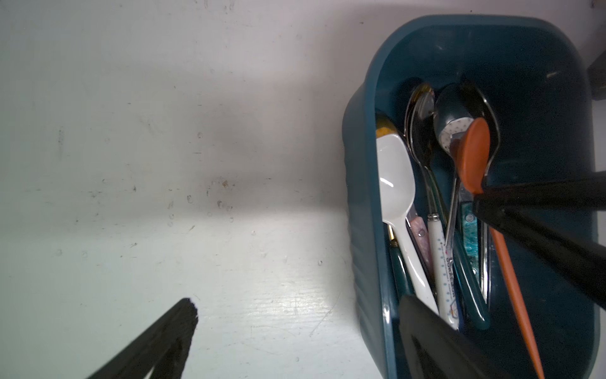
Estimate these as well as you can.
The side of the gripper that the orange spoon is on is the right.
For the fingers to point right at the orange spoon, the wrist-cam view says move up.
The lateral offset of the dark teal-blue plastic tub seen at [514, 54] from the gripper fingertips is 6.0 inches to the right.
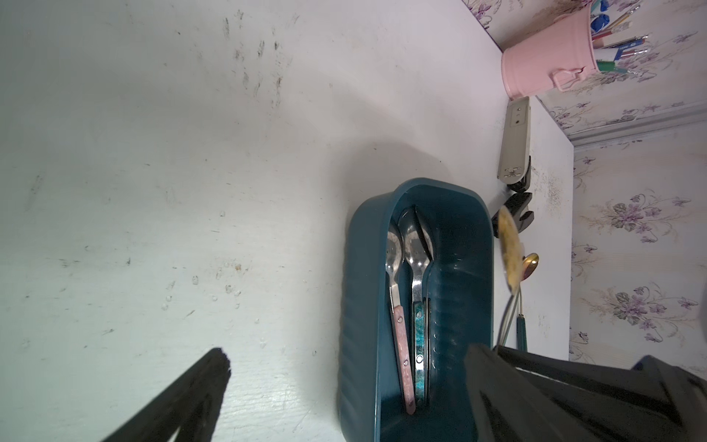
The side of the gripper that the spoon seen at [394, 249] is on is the right.
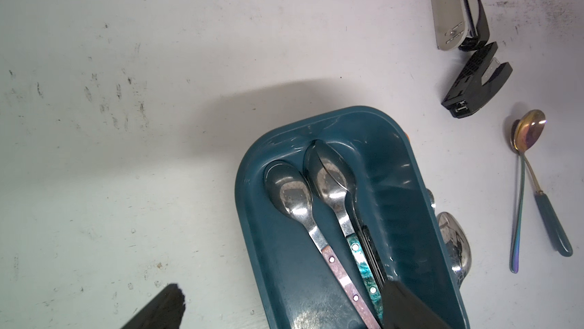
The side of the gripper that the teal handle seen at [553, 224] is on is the right.
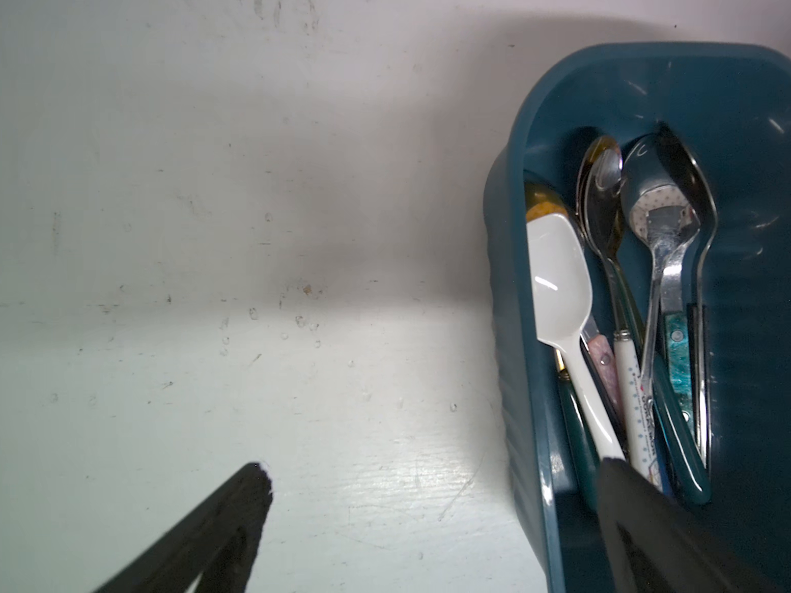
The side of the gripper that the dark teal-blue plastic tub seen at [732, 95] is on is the right.
